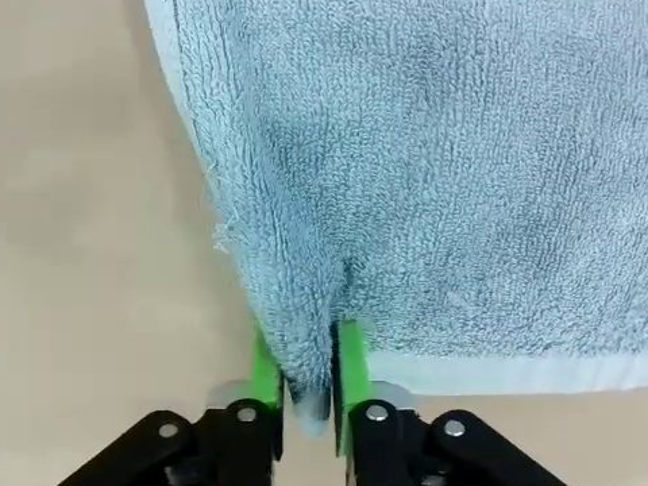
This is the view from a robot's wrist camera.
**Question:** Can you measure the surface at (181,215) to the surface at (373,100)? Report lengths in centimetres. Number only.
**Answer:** 6.4

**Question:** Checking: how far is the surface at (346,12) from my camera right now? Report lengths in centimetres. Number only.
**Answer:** 10.7

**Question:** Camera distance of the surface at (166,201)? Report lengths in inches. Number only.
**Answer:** 5.4

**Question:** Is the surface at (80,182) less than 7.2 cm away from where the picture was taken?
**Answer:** no

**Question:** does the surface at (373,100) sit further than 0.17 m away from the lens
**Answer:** no

